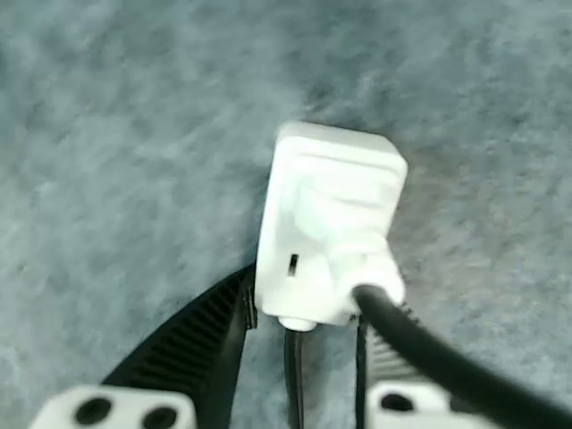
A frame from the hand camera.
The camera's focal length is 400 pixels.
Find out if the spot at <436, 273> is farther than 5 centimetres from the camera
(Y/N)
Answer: Y.
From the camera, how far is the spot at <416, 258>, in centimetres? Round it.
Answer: 12 centimetres.
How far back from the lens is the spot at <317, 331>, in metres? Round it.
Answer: 0.13 metres.
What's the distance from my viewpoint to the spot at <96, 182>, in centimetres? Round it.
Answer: 11 centimetres.
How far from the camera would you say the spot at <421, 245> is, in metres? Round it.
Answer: 0.11 metres.
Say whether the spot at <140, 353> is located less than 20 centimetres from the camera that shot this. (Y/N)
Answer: Y.
